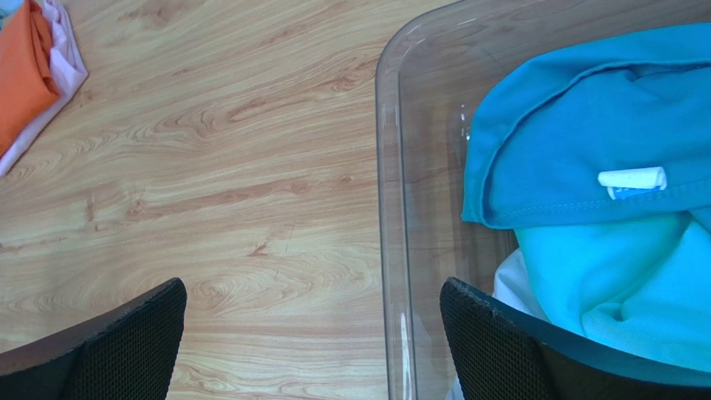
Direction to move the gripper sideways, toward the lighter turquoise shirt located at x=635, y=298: right.
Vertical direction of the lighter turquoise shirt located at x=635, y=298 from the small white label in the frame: down
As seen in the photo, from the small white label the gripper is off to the left.
